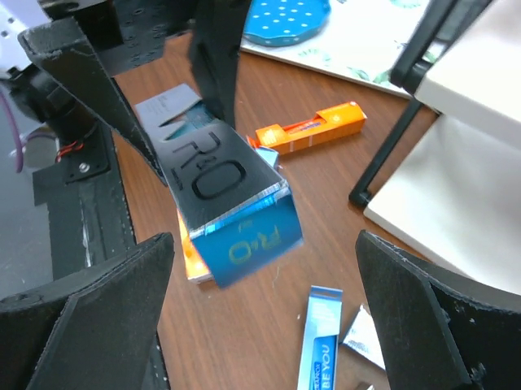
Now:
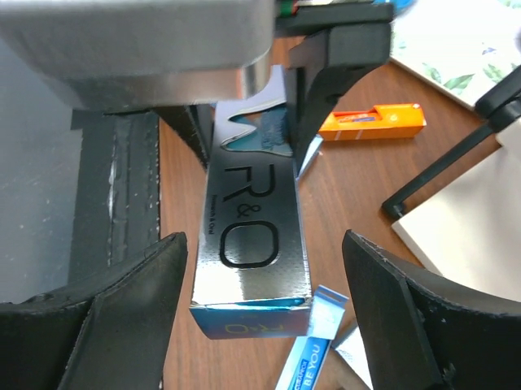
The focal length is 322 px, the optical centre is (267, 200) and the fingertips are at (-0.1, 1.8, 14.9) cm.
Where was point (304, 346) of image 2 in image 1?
[313, 348]
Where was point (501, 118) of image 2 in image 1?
[413, 79]
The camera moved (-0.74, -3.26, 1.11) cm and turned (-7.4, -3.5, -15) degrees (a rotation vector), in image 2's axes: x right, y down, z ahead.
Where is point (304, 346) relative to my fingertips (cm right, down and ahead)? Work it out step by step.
In image 1: (313, 348)
Lens distortion: small
Without the rotation = (313, 348) rotated by (7.4, 3.5, 15) degrees = (297, 310)
Parallax in y = 310 - 346 = -36 px
Pixels from centre = 310 - 200 = 110 px
Depth = (focal length × move down - pixels from centre × move ahead) / parallax = (322 × (-3.26) - 110 × 1.11) / (-36) = (-1049.72 - 122.1) / (-36) = -1171.82 / (-36) = 32.6 cm
Right of the camera ≈ 3.9 cm
Down from the camera ≈ 15.0 cm
Offset = (right, down, depth) - fingertips = (3.9, 15.0, 32.6) - (-0.1, 1.8, 14.9) = (4.0, 13.2, 17.7) cm
Would the fingertips close on that exact spot? no
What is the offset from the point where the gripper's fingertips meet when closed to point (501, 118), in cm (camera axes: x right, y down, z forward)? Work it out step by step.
In image 1: (413, 79)
Lens distortion: small
Without the rotation = (413, 79) rotated by (7.4, 3.5, 15) degrees = (480, 74)
Parallax in y = 74 - 118 = -44 px
Pixels from centre = 74 - 200 = -126 px
Depth = (focal length × move down - pixels from centre × move ahead) / parallax = (322 × (-3.26) - (-126) × 1.11) / (-44) = (-1049.72 - (-139.86)) / (-44) = -909.86 / (-44) = 20.7 cm
Right of the camera ≈ 15.4 cm
Down from the camera ≈ -5.4 cm
Offset = (right, down, depth) - fingertips = (15.4, -5.4, 20.7) - (-0.1, 1.8, 14.9) = (15.5, -7.2, 5.8) cm
Would the fingertips close on that exact spot? no
